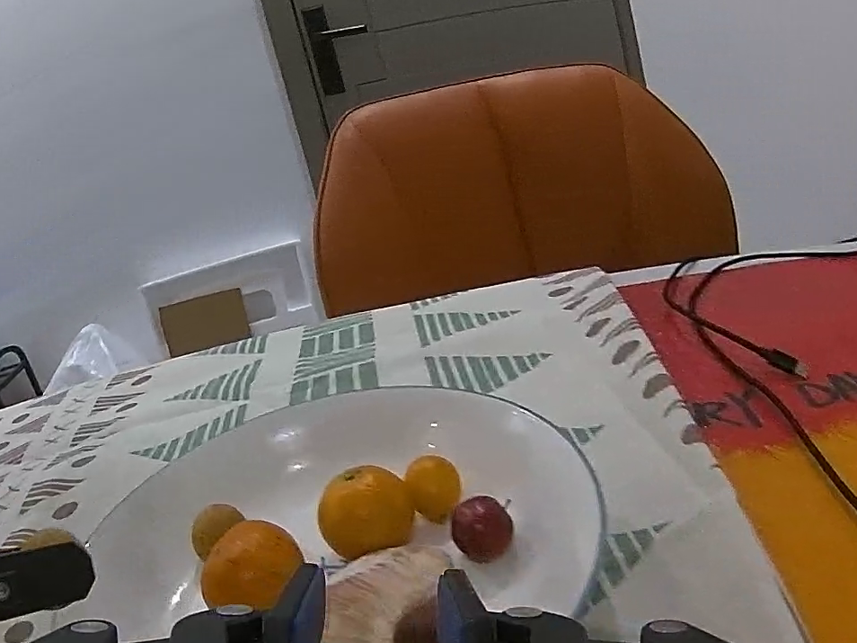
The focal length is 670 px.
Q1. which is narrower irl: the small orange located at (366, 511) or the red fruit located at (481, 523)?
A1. red fruit

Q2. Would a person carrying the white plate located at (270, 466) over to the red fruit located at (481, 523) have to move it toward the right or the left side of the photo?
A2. right

